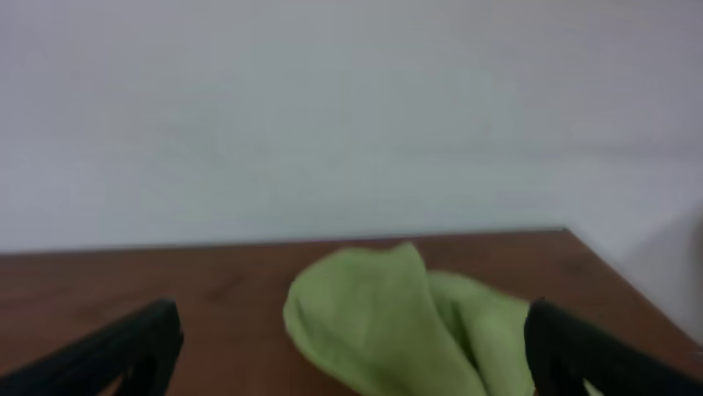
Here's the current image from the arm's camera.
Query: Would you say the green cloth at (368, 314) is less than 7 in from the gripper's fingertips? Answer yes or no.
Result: No.
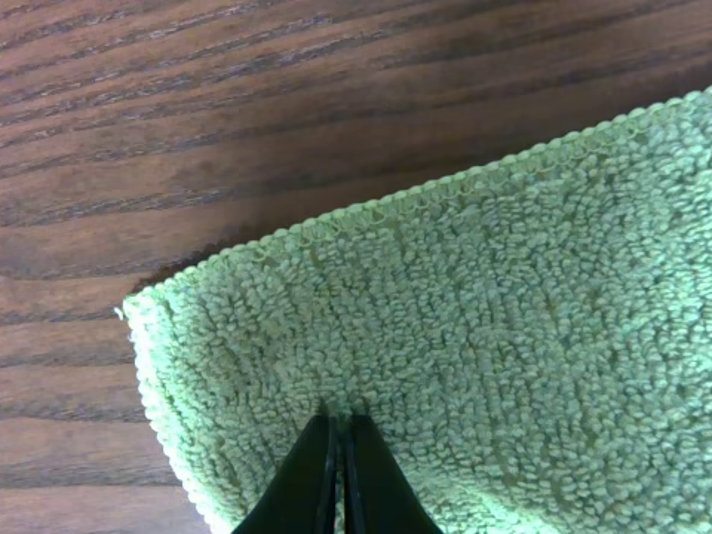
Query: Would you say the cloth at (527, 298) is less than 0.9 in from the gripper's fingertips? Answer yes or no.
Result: No.
